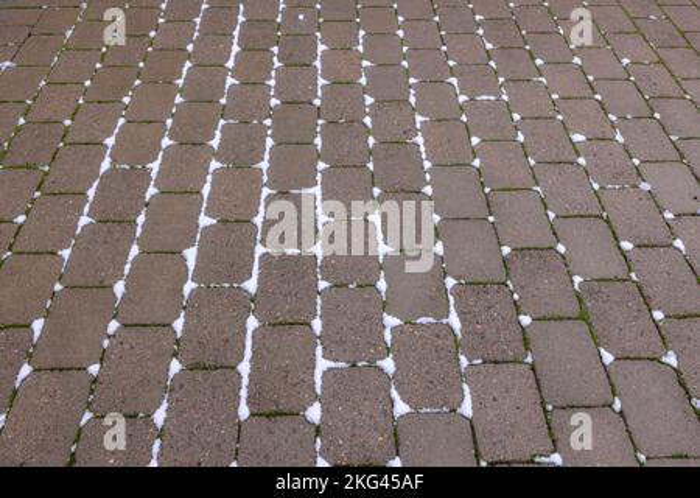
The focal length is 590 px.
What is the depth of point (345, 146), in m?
3.44
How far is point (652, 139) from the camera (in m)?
3.48
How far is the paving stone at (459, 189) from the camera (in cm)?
317.0
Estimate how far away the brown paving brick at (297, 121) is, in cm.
357.6
